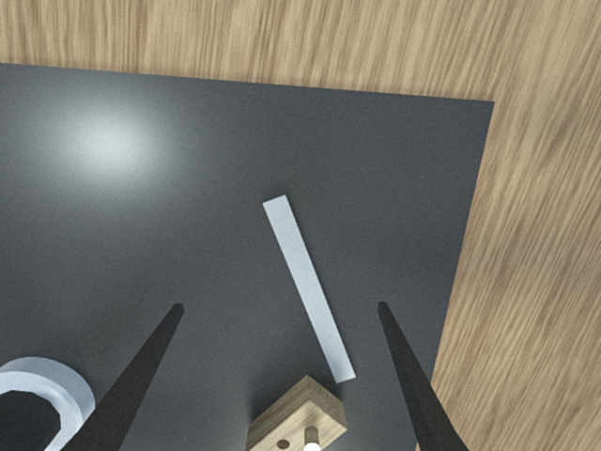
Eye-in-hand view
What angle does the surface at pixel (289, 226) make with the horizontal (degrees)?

0

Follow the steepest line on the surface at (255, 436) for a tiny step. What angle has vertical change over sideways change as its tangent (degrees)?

90

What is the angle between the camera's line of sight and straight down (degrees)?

16

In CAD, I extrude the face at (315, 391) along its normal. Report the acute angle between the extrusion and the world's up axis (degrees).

90

